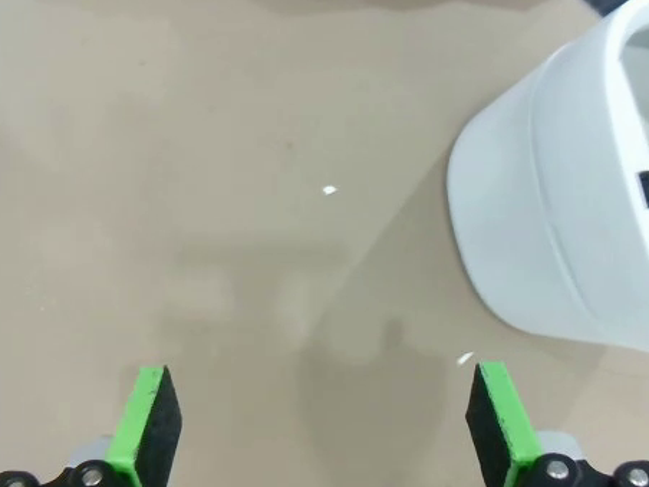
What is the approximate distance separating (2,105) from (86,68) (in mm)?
51

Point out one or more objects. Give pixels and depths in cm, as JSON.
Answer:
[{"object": "white tub", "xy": [542, 227], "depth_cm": 18.0}]

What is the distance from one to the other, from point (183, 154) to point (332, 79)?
0.275 ft

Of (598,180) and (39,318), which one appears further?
(39,318)

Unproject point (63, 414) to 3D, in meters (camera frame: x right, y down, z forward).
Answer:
(-0.130, 0.082, 0.226)

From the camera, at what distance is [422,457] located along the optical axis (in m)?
0.248

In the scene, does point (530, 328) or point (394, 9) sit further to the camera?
point (394, 9)

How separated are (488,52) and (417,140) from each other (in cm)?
7.3

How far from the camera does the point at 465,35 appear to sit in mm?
272

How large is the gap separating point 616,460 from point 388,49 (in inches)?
10.85

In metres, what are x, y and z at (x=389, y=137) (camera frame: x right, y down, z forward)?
(0.033, -0.054, 0.260)

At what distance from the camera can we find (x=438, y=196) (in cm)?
26.1

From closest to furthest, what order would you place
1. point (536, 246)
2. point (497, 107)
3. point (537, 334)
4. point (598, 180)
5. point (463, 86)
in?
point (598, 180) < point (536, 246) < point (497, 107) < point (537, 334) < point (463, 86)

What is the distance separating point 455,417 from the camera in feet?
0.826

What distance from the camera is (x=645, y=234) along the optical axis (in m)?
0.130

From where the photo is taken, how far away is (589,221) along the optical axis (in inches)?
6.00

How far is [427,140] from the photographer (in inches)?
10.35

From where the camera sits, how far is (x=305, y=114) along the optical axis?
255 mm
